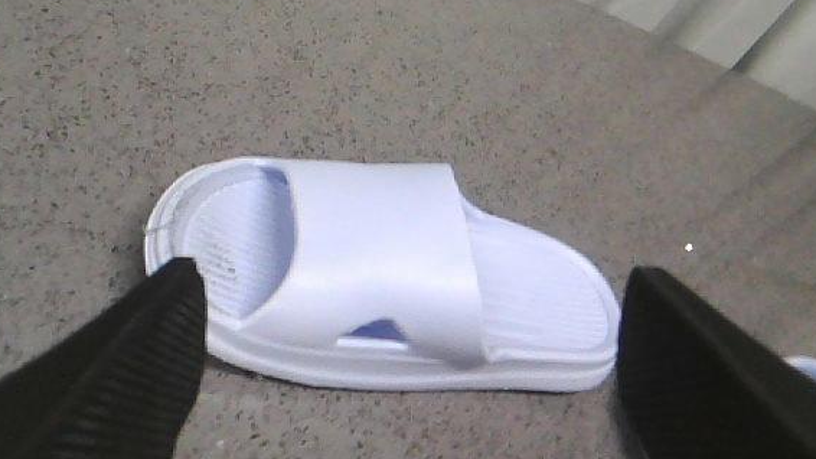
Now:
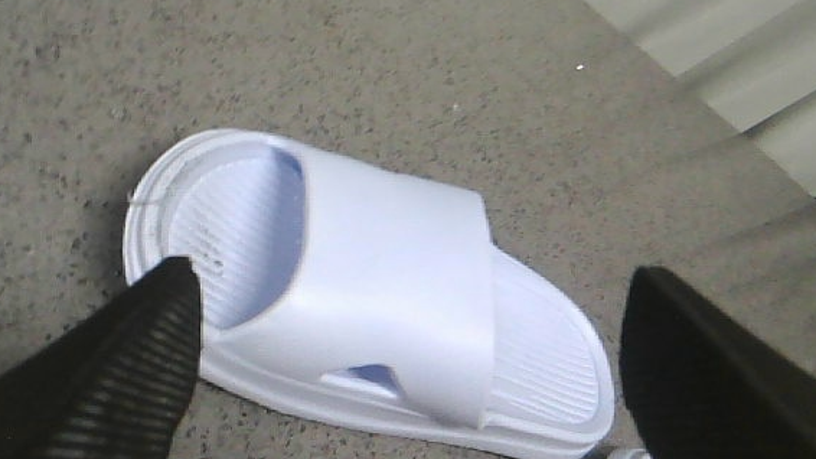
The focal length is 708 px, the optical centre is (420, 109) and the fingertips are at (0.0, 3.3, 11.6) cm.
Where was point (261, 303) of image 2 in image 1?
[271, 292]
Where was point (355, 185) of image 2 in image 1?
[335, 179]
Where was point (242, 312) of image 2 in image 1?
[257, 302]
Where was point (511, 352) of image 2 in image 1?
[514, 299]
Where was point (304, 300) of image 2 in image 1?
[305, 279]
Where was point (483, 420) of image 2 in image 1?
[490, 353]
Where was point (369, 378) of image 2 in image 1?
[380, 336]
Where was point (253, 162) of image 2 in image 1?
[246, 183]
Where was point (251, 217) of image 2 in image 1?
[253, 229]
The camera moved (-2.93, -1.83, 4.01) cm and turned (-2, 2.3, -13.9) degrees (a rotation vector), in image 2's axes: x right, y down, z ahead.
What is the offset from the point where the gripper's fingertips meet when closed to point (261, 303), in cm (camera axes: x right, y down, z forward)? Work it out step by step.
In image 1: (271, 292)
Lens distortion: small
With the camera's turn undone = (271, 292) rotated by (2, -2.3, 13.9) degrees = (206, 223)
Disparity in y = 223 - 303 = -80 px
Pixels from centre = 223 - 109 = 114 px
Depth = (focal length × move down - pixels from centre × move ahead) / disparity = (708 × (-1.83) - 114 × 4.01) / (-80) = (-1295.64 - 457.14) / (-80) = -1752.78 / (-80) = 21.9 cm
Right of the camera = (x - centre x) × depth / focal length = (261 - 420) × 21.9 / 708 = -4.9 cm
Down from the camera = (y - centre y) × depth / focal length = (303 - 109) × 21.9 / 708 = 6.0 cm
From the fingertips = (right, down, depth) - fingertips = (-4.9, 6.0, 21.9) - (0.0, 3.3, 11.6) = (-4.9, 2.7, 10.3) cm
Between the fingers? no
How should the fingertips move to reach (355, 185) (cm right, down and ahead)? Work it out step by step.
In image 1: (335, 179)
Lens distortion: small
With the camera's turn undone = (335, 179) rotated by (2, -2.3, 13.9) degrees = (295, 129)
Disparity in x = 295 - 355 = -60 px
Pixels from centre = 295 - 420 = -125 px
Depth = (focal length × move right - pixels from centre × move ahead) / disparity = (708 × (-2.93) - (-125) × 4.01) / (-60) = (-2074.44 - (-501.25)) / (-60) = -1573.19 / (-60) = 26.2 cm
Right of the camera = (x - centre x) × depth / focal length = (355 - 420) × 26.2 / 708 = -2.4 cm
Down from the camera = (y - centre y) × depth / focal length = (185 - 109) × 26.2 / 708 = 2.8 cm
From the fingertips = (right, down, depth) - fingertips = (-2.4, 2.8, 26.2) - (0.0, 3.3, 11.6) = (-2.4, -0.5, 14.6) cm
Between the fingers? no
